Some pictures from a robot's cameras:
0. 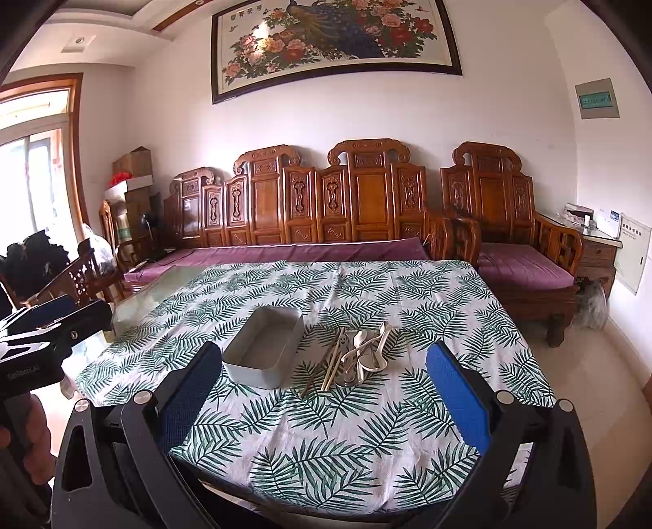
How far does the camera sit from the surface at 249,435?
0.33 metres.
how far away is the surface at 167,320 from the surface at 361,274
0.66 metres.
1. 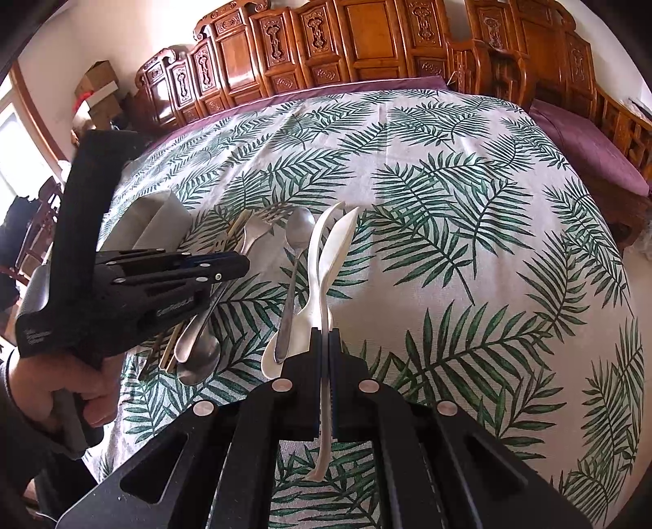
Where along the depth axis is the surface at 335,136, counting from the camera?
0.34 metres.
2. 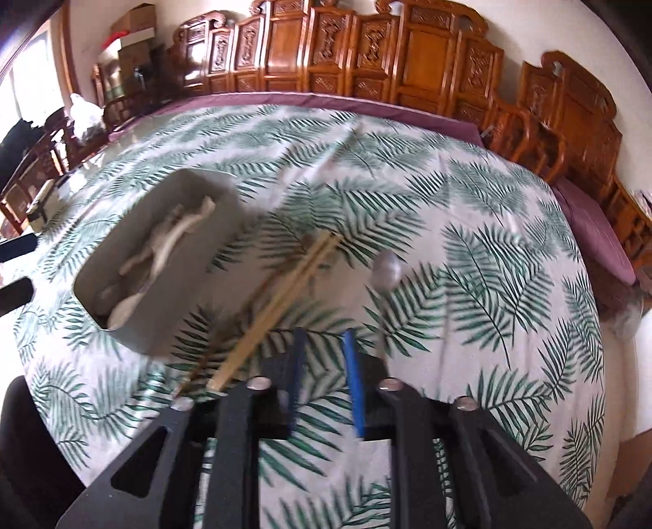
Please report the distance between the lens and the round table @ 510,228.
0.29 metres.
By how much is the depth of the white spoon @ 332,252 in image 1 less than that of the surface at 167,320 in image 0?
0.52 metres.
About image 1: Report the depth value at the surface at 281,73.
0.94 metres.
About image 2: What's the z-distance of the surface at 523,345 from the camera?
0.19 metres.
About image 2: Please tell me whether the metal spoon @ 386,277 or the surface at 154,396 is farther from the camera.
The metal spoon @ 386,277.
